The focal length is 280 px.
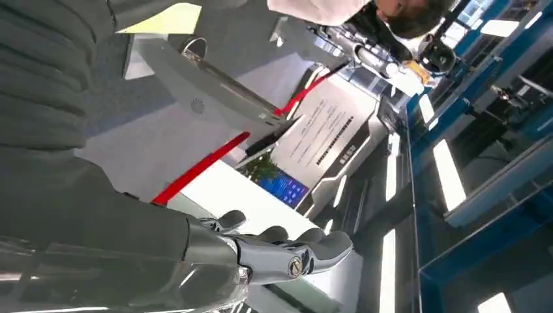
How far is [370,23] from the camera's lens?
198.4 centimetres

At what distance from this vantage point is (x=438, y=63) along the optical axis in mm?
2035

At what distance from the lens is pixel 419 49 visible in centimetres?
204.1

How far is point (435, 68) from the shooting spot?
2.076 m

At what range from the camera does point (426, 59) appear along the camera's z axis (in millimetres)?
2074

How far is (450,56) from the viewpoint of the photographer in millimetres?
2044
